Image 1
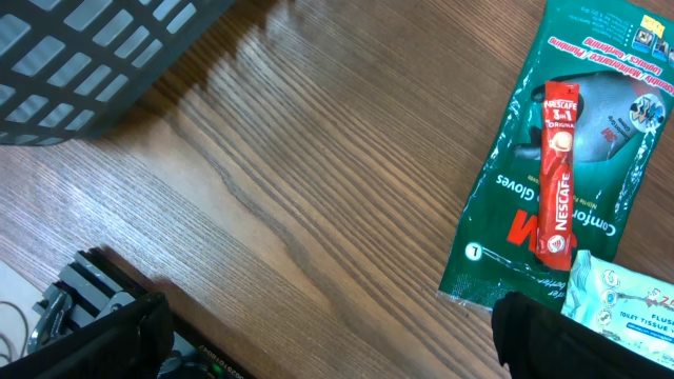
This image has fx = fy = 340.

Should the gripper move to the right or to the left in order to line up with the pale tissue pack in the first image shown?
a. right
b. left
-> a
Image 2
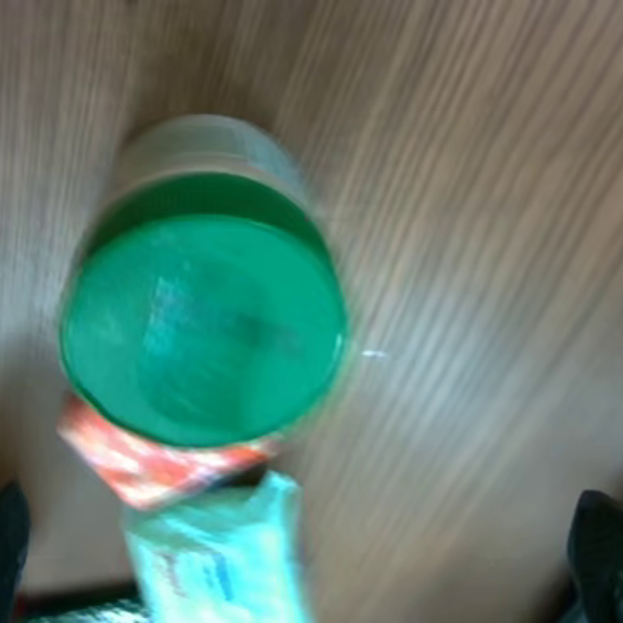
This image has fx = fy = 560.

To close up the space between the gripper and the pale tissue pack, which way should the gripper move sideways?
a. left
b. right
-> a
